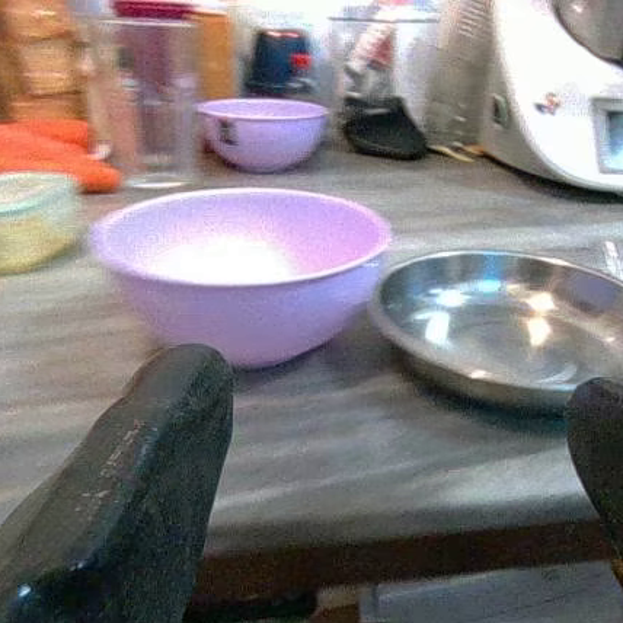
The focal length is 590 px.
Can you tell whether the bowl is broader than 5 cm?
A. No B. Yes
B.

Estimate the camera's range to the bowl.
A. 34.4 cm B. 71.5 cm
A.

